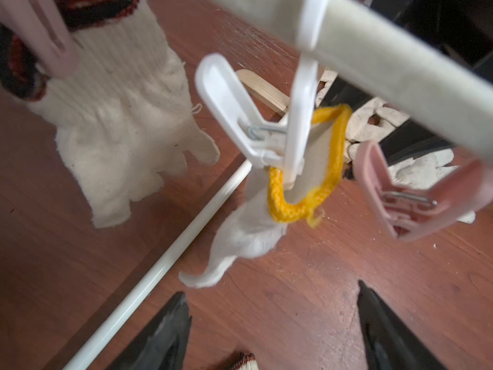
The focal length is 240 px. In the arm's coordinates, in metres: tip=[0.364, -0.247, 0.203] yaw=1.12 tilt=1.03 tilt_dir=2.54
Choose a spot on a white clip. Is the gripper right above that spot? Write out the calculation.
White clip: pixel (232, 108)
Going straight down, the gripper lands at: (233, 309)
Error right in the image ≈ -0.025 m
Error up in the image ≈ 0.051 m
Image right, in the arm's axes = (cos(yaw), sin(yaw)) = (cos(1.12), sin(1.12)) = (0.436, 0.900)
Image up, in the arm's axes = (-sin(yaw), cos(yaw)) = (-0.900, 0.436)
Move = error right × image right + error up × image up = -0.025 × (0.436, 0.900) + 0.051 × (-0.900, 0.436) = (-0.057, 0.000) m
Target = tip + move = (0.364, -0.247) + (-0.057, 0.000) = (0.307, -0.247) m
Distance to move = √((-0.057)² + 0.000²) = 0.057 m
Lined up (within 0.02 m)? 0.057 ≥ 0.02, so no
